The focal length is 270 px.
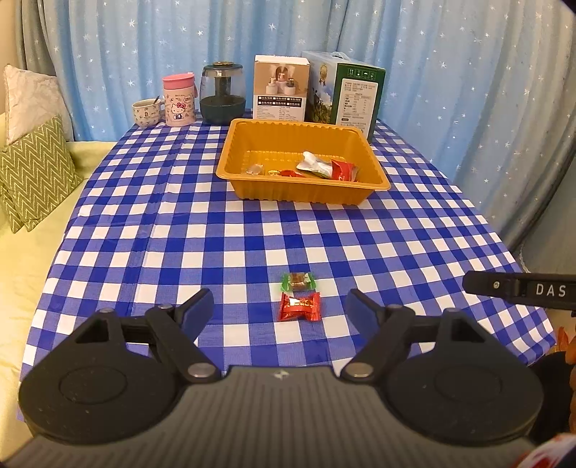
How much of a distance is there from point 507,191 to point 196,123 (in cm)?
127.6

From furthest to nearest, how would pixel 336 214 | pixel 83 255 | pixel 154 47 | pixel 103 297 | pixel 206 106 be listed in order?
pixel 154 47, pixel 206 106, pixel 336 214, pixel 83 255, pixel 103 297

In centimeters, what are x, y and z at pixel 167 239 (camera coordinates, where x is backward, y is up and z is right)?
(-36.0, -1.6, -16.2)

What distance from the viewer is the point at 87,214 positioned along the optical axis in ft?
1.239

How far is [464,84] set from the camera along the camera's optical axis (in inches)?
28.54

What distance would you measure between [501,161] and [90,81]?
1834 millimetres

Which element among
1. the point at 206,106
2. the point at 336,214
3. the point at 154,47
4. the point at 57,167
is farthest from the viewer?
the point at 57,167

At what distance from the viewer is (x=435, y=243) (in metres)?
0.395

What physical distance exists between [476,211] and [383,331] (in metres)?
0.562

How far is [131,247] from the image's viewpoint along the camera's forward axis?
1.122ft

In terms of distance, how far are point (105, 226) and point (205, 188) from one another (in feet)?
0.611

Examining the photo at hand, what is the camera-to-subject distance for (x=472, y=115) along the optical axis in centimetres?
80.4

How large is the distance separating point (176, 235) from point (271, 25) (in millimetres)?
808

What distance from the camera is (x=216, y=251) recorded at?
0.353m

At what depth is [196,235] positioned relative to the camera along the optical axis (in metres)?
0.372

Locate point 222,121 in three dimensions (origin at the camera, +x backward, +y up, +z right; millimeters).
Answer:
(-658, 280, -153)

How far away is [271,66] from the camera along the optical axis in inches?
21.60

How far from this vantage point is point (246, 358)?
0.251 meters

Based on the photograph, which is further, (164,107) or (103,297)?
(164,107)

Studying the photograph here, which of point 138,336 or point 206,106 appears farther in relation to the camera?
point 206,106

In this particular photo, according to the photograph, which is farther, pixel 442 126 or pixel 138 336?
pixel 442 126

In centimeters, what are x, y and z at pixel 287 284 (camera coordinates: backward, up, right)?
(-31.0, -6.6, 0.8)

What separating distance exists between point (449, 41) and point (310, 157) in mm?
741
